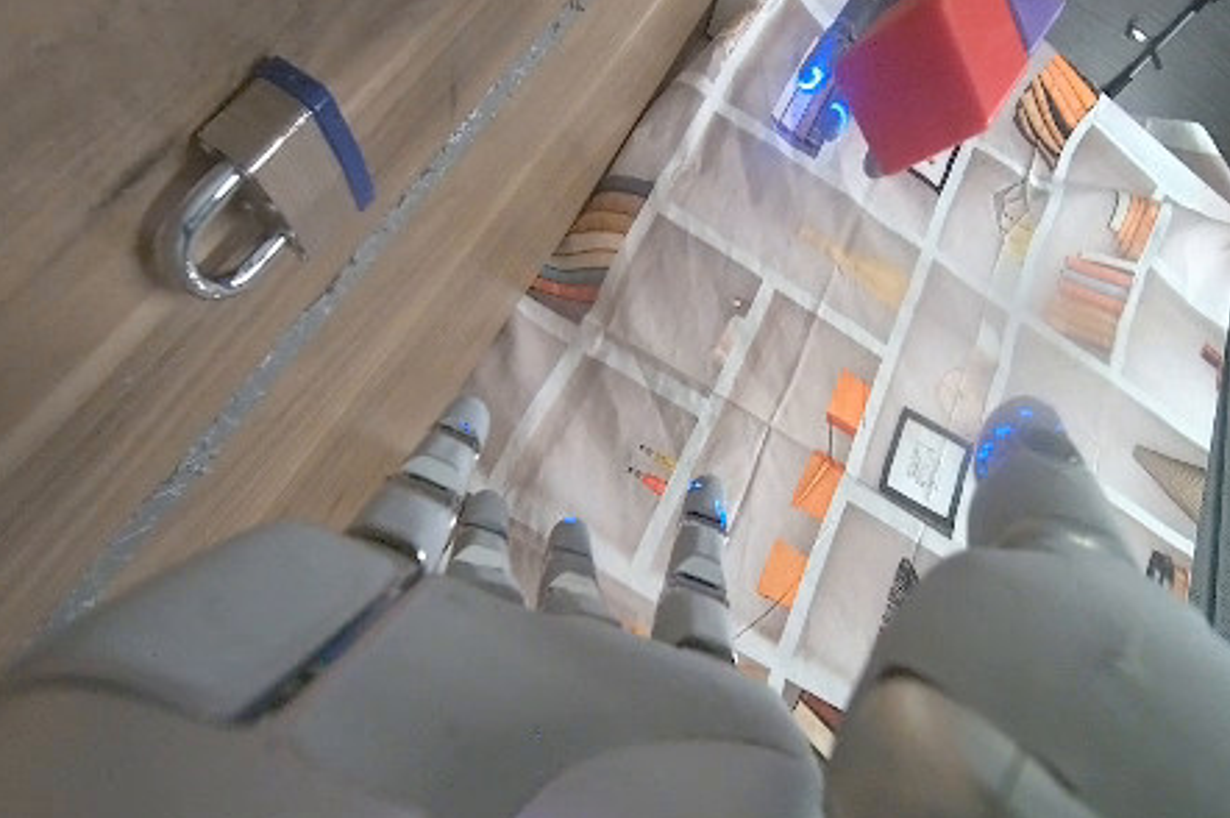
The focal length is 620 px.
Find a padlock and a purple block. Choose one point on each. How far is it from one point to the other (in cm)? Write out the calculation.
Padlock: pixel (290, 171), depth ≈ 20.8 cm
Purple block: pixel (1039, 4), depth ≈ 21.1 cm
Gap across the image ≈ 25.8 cm
Depth gap = 21.1 - 20.8 = 0.3 cm
Total distance = √(gap across the image² + depth gap²) = √(25.8² + 0.3²) = 25.8 cm
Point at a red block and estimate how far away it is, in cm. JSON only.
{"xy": [933, 68], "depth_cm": 18.9}
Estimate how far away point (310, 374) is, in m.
0.326
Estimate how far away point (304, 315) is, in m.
0.297
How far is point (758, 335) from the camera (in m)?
0.669
